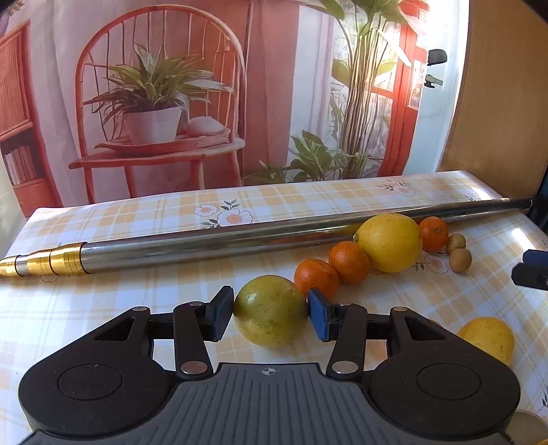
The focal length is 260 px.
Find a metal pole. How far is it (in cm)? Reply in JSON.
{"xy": [81, 258], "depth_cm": 18.5}
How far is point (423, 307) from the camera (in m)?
0.191
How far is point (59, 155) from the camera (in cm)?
47.4
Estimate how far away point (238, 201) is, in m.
0.315
